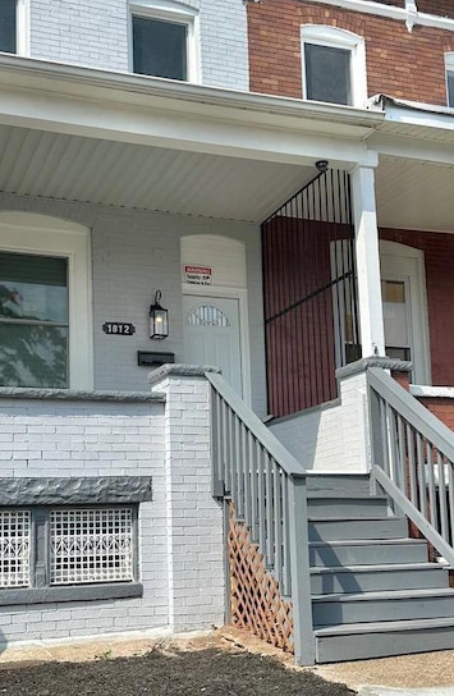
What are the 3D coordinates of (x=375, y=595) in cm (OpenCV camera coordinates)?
(102, 170, 662)

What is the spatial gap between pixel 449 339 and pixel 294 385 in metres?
2.38

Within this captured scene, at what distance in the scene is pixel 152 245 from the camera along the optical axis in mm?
10560

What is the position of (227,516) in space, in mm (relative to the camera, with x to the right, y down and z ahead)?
(0, 1327, 7646)

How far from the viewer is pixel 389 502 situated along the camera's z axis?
7948 mm

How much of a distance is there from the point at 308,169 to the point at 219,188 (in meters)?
0.99

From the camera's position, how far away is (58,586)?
7219 mm

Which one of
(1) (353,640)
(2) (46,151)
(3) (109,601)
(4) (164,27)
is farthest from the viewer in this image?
(4) (164,27)

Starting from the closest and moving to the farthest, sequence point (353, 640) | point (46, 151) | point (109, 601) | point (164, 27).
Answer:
point (353, 640), point (109, 601), point (46, 151), point (164, 27)

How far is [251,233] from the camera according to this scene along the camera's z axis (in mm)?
11090

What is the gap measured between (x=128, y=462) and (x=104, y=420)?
0.38 m

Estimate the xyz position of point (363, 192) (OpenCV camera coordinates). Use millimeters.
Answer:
(1295, -1465, 9234)

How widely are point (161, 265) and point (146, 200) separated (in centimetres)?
71

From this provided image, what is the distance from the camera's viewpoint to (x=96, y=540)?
295 inches

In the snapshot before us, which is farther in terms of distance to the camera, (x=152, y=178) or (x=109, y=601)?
(x=152, y=178)

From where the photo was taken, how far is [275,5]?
1163 cm

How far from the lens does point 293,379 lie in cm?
1078

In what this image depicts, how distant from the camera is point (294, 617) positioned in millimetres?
6135

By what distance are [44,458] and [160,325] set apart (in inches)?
124

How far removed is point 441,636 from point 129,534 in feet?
8.25

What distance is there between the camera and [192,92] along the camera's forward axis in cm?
842

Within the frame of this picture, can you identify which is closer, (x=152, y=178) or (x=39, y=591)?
(x=39, y=591)

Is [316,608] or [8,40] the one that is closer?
[316,608]
